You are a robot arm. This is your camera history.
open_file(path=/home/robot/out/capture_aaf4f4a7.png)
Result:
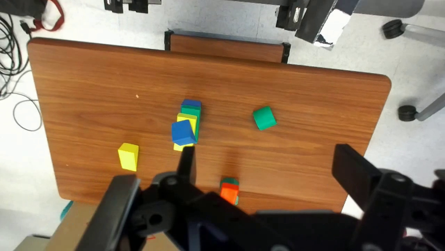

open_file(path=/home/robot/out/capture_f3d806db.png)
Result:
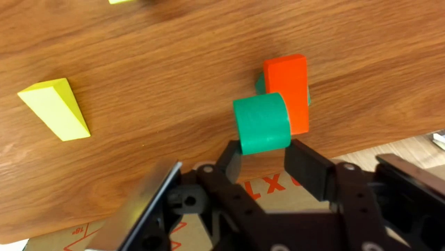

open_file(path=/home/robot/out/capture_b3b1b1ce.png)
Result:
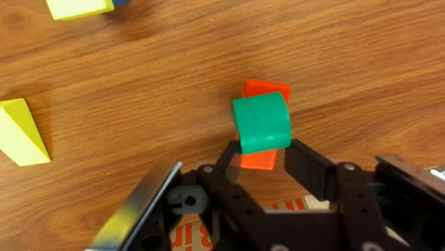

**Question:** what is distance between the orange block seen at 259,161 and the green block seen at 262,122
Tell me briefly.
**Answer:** Looks like 43 mm.

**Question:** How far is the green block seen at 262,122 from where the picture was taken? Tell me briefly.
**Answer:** I'd say 150 mm.

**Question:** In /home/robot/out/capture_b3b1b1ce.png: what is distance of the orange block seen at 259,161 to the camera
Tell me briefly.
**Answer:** The orange block seen at 259,161 sits about 184 mm away.

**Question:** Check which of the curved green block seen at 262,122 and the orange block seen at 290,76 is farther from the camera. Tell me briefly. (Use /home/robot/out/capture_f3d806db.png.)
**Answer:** Probably the orange block.

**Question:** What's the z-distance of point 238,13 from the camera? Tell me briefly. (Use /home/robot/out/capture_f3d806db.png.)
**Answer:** Approximately 216 mm.

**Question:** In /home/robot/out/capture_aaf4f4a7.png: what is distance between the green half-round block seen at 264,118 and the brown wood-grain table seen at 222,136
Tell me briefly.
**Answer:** About 86 mm, straight-line.

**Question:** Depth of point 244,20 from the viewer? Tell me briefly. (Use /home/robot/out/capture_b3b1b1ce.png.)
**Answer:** I'd estimate 197 mm.

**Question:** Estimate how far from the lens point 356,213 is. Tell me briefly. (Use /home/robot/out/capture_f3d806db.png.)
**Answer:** The depth is 82 mm.

